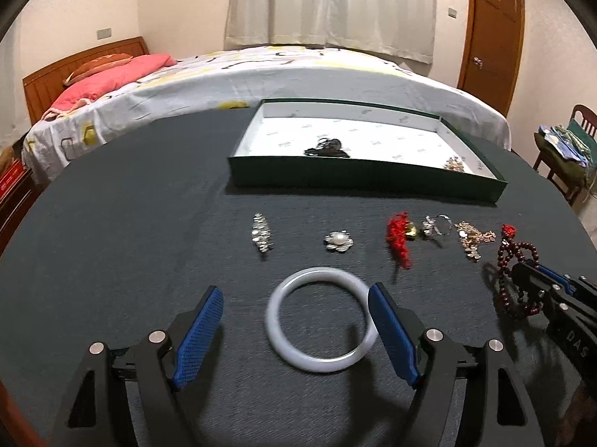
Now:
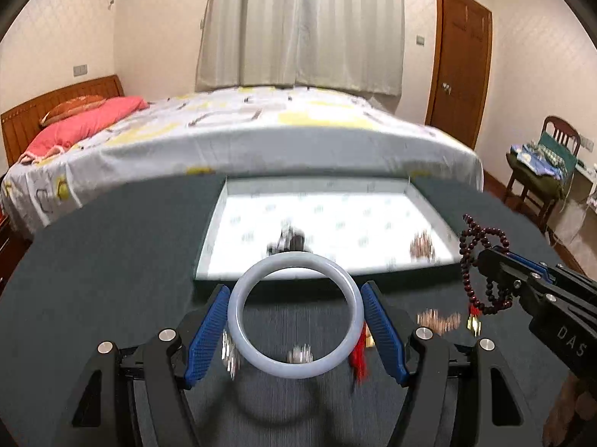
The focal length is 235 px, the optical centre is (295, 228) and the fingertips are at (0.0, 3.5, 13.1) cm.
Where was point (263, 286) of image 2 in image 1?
[301, 179]
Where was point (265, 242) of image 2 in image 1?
[302, 148]
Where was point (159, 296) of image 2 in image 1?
[192, 191]
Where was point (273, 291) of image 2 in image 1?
[311, 185]
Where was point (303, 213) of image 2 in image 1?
[339, 131]
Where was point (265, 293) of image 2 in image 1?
[303, 187]
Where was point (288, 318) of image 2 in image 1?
[325, 207]
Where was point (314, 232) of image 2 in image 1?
[350, 145]
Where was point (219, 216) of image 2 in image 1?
[255, 130]
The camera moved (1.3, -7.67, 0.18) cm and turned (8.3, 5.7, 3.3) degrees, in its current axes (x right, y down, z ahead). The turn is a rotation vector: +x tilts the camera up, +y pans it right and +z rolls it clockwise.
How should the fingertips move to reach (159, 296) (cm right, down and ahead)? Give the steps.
In image 1: (192, 191)
Lens distortion: too large to triangulate
Depth ≈ 22.2 cm
Right of the camera ≈ -15.3 cm
Down from the camera ≈ 7.6 cm
From the fingertips = (right, down, depth) - fingertips = (-15.3, 7.6, 22.2) - (0.0, 3.5, 13.1) = (-15.3, 4.1, 9.1) cm
Is that point where the fingertips would close? no
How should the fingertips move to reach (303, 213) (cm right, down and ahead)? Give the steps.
In image 1: (339, 131)
Lens distortion: too large to triangulate
Depth ≈ 35.0 cm
Right of the camera = (x - centre x) * depth / focal length = (303 - 295) * 35.0 / 235 = 1.2 cm
Down from the camera = (y - centre y) * depth / focal length = (213 - 228) * 35.0 / 235 = -2.2 cm
From the fingertips = (right, down, depth) - fingertips = (1.2, -2.2, 35.0) - (0.0, 3.5, 13.1) = (1.2, -5.7, 21.9) cm
Is that point where the fingertips would close? no
